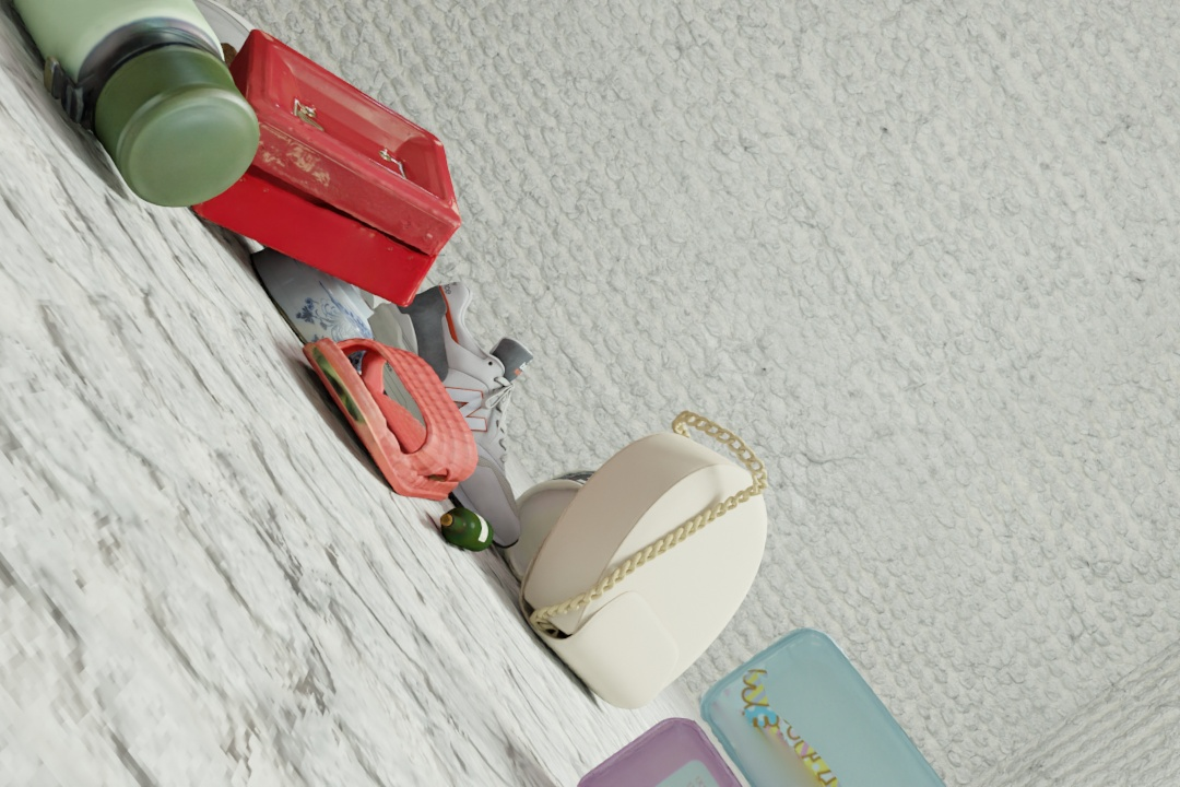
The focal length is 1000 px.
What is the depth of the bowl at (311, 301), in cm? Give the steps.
Opposite edges: (250, 257), (372, 312)
Actual span parallel to the image plane ~ 9.3 cm
Apparent span = sqrt((372 - 250)**2 + (312 - 257)**2) = 134 px
Depth = focal length * actual span / apparent span = 1000 * 9.3 / 134 = 69.4 cm
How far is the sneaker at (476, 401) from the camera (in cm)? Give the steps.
Opposite edges: (386, 303), (510, 547)
Actual span parallel to the image plane ~ 23.3 cm
Apparent span = sqrt((510 - 386)**2 + (547 - 303)**2) = 274 px
Depth = focal length * actual span / apparent span = 1000 * 23.3 / 274 = 85.0 cm
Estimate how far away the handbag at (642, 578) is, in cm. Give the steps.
Opposite edges: (744, 443), (545, 645)
Actual span parallel to the image plane ~ 22.8 cm
Apparent span = sqrt((744 - 545)**2 + (645 - 443)**2) = 284 px
Depth = focal length * actual span / apparent span = 1000 * 22.8 / 284 = 80.3 cm
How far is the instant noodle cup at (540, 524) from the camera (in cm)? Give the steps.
Opposite edges: (590, 470), (518, 580)
Actual span parallel to the image plane ~ 12.1 cm
Apparent span = sqrt((590 - 518)**2 + (580 - 470)**2) = 131 px
Depth = focal length * actual span / apparent span = 1000 * 12.1 / 131 = 92.4 cm
